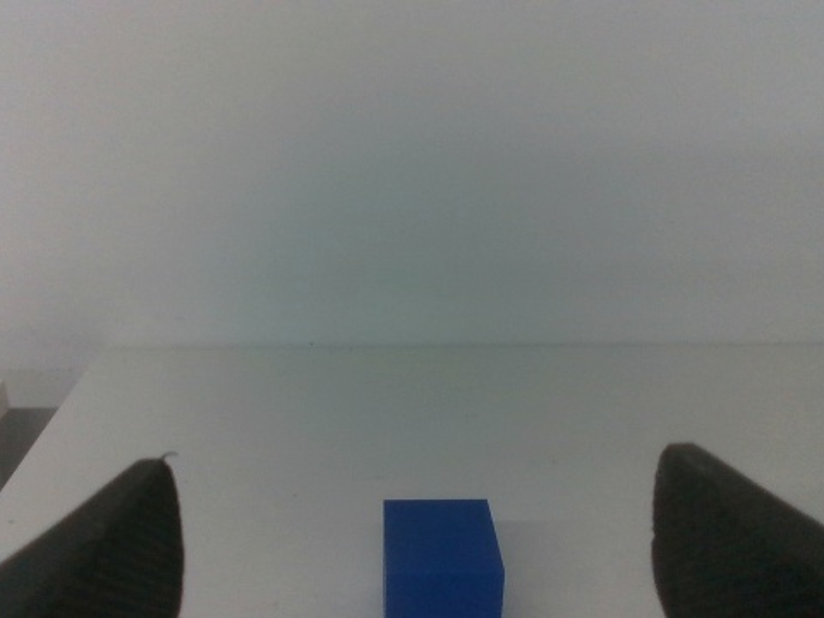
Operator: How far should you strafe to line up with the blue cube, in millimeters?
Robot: Maybe 18 millimetres right.
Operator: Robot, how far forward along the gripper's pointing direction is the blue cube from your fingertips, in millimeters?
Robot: Close to 169 millimetres.
